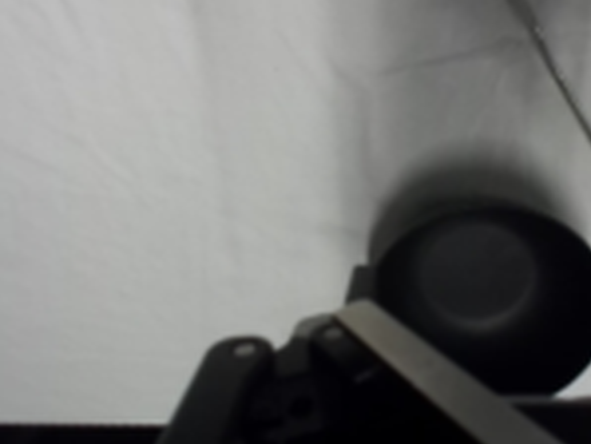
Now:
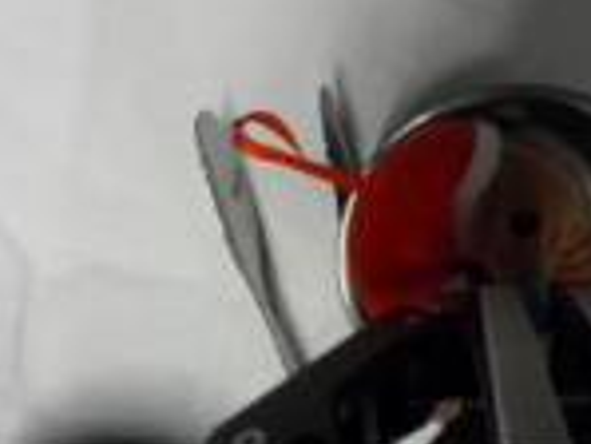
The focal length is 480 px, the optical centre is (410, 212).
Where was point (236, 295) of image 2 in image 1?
[508, 62]
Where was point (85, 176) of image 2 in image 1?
[389, 6]
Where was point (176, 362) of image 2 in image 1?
[474, 131]
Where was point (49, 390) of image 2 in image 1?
[389, 182]
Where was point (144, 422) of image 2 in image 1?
[458, 185]
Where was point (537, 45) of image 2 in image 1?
out of view
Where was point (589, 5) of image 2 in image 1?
out of view
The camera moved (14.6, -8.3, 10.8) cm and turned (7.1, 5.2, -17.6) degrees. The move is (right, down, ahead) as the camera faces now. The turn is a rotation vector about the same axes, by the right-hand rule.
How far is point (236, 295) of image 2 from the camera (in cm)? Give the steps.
In image 1: (508, 62)
Lens distortion: small
Without the rotation = (508, 62) rotated by (-7.1, -5.2, 17.6) degrees = (492, 154)
Shift in x = 492 - 236 = 256 px
Pixels from centre = 492 - 410 = 82 px
Depth = (focal length * move right - pixels from centre * move ahead) / shift = (480 * 14.6 - 82 * 10.8) / 256 = (7008 - 885.6) / 256 = 6122.4 / 256 = 23.9 cm
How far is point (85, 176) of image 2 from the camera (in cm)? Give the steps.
In image 1: (389, 6)
Lens distortion: small
Without the rotation = (389, 6) rotated by (-7.1, -5.2, 17.6) degrees = (400, 69)
Shift in x = 400 - 85 = 315 px
Pixels from centre = 400 - 410 = -10 px
Depth = (focal length * move right - pixels from centre * move ahead) / shift = (480 * 14.6 - (-10) * 10.8) / 315 = (7008 - (-108)) / 315 = 7116 / 315 = 22.6 cm
